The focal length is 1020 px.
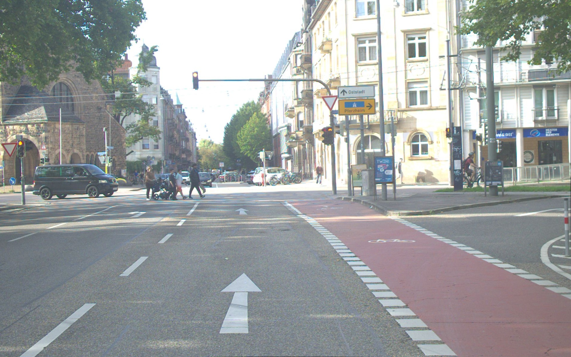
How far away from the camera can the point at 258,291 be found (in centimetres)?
1237

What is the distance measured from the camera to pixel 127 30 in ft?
153

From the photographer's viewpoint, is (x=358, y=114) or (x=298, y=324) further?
(x=358, y=114)

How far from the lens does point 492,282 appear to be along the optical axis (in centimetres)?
1339

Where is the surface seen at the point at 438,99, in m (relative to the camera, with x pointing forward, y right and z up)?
(77.06, 11.68, 5.63)

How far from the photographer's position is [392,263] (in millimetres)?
15611

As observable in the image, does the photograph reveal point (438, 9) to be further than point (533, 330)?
Yes

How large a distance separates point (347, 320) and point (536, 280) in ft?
13.4

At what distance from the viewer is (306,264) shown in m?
15.3

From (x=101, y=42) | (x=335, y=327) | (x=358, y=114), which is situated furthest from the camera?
(x=101, y=42)

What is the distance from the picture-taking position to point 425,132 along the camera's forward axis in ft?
254

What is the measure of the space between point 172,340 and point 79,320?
148cm

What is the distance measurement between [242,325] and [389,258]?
6.74 meters

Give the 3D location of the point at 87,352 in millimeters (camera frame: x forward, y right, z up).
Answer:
(8390, -1615, -1451)

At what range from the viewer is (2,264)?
54.0 feet

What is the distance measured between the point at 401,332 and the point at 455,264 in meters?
6.23

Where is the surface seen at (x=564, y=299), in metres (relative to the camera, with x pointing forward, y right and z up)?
(11.47, 3.17, -1.39)

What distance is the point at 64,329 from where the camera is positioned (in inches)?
377

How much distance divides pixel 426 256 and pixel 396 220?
31.4 feet

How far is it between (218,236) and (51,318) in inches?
451

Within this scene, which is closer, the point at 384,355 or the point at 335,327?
the point at 384,355

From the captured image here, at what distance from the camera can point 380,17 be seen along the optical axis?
78390 mm

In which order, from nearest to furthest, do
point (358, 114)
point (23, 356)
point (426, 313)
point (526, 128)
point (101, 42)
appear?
point (23, 356) < point (426, 313) < point (358, 114) < point (101, 42) < point (526, 128)
